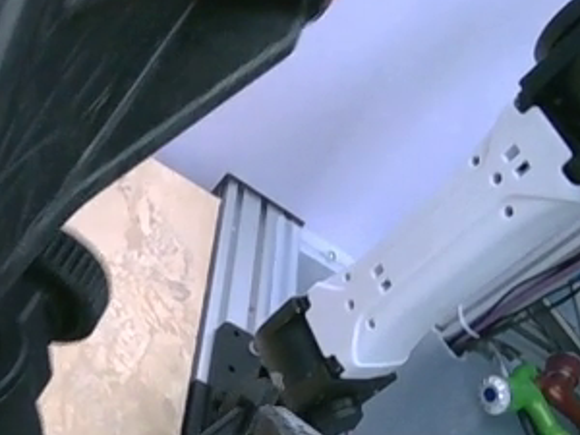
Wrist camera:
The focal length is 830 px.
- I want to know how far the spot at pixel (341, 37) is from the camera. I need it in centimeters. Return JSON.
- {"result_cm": 77.6}
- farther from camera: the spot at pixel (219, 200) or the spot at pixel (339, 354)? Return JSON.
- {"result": "spot at pixel (219, 200)"}
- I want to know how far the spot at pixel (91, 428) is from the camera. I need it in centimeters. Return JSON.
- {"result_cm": 57.1}
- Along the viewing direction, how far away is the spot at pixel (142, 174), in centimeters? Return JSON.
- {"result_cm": 79.7}
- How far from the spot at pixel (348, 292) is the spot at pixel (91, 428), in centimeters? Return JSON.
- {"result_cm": 20.4}
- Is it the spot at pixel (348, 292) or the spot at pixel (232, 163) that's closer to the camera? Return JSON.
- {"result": "spot at pixel (348, 292)"}
